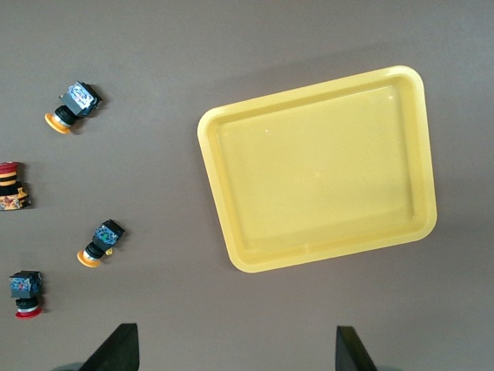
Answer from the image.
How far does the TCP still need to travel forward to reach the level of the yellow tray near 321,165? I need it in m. Approx. 0.38m.
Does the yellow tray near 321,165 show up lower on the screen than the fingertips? No.
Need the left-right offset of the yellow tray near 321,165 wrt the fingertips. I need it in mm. 107mm to the right.
